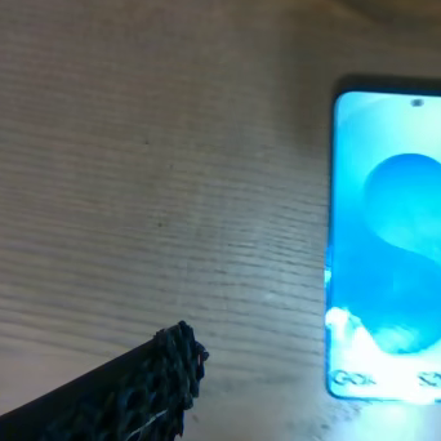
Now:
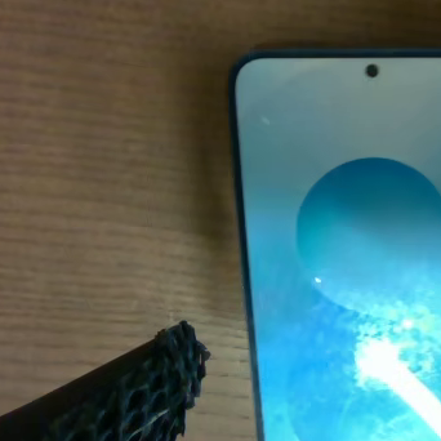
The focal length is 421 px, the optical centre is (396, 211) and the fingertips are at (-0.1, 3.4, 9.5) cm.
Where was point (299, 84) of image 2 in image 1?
[374, 107]
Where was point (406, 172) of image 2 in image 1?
[432, 163]
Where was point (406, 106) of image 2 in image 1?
[436, 124]
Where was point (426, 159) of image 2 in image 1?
out of view
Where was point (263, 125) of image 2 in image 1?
[350, 130]
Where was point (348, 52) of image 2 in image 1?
[405, 91]
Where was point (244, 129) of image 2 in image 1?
[339, 132]
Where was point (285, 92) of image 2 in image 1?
[365, 111]
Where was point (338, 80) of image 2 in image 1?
[397, 107]
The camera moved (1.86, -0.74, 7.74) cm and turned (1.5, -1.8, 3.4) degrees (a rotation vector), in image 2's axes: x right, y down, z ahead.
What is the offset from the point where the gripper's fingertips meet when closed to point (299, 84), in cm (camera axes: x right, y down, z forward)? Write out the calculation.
In image 1: (374, 107)
Lens distortion: small
Without the rotation = (374, 107) rotated by (-1.5, 1.8, -3.4) degrees = (382, 120)
Shift in x = 382 - 299 = 83 px
Pixels from centre = 382 - 396 = -14 px
Depth = (focal length × move right - pixels from centre × move ahead) / shift = (421 × 1.86 - (-14) × 7.74) / 83 = (783.06 - (-108.36)) / 83 = 891.42 / 83 = 10.7 cm
Right of the camera = (x - centre x) × depth / focal length = (299 - 396) × 10.7 / 421 = -2.5 cm
Down from the camera = (y - centre y) × depth / focal length = (84 - 211) × 10.7 / 421 = -3.2 cm
From the fingertips = (right, down, depth) - fingertips = (-2.5, -3.2, 10.7) - (-0.1, 3.4, 9.5) = (-2.4, -6.6, 1.2) cm
If I closed now, would that point be between the fingertips? no
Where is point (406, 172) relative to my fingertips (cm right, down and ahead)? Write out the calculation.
In image 1: (432, 163)
Lens distortion: small
Without the rotation = (432, 163) rotated by (-1.5, 1.8, -3.4) degrees = (443, 172)
Shift in x = 443 - 406 = 37 px
Pixels from centre = 443 - 396 = 47 px
Depth = (focal length × move right - pixels from centre × move ahead) / shift = (421 × 1.86 - 47 × 7.74) / 37 = (783.06 - 363.78) / 37 = 419.28 / 37 = 11.3 cm
Right of the camera = (x - centre x) × depth / focal length = (406 - 396) × 11.3 / 421 = 0.3 cm
Down from the camera = (y - centre y) × depth / focal length = (172 - 211) × 11.3 / 421 = -1.0 cm
From the fingertips = (right, down, depth) - fingertips = (0.3, -1.0, 11.3) - (-0.1, 3.4, 9.5) = (0.4, -4.4, 1.8) cm
If I closed now, would that point be between the fingertips? no
